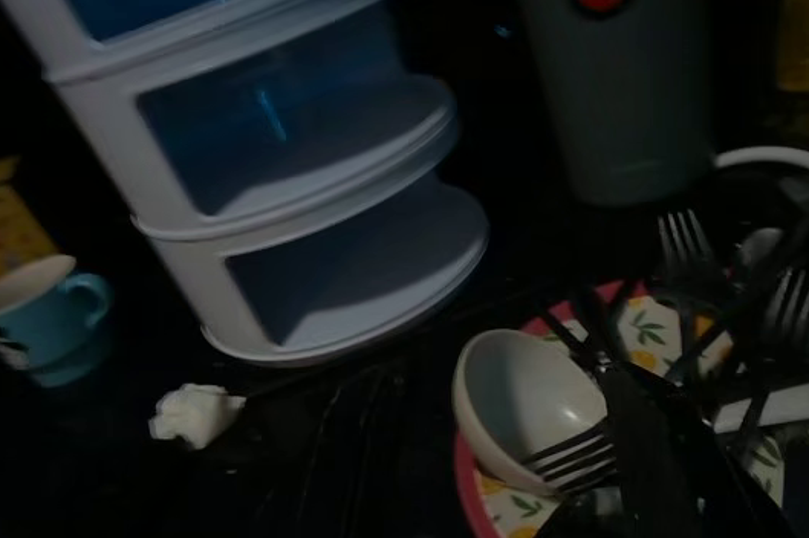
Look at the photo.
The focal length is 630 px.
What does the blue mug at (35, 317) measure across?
4.0 inches.

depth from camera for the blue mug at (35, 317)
17.7 inches.

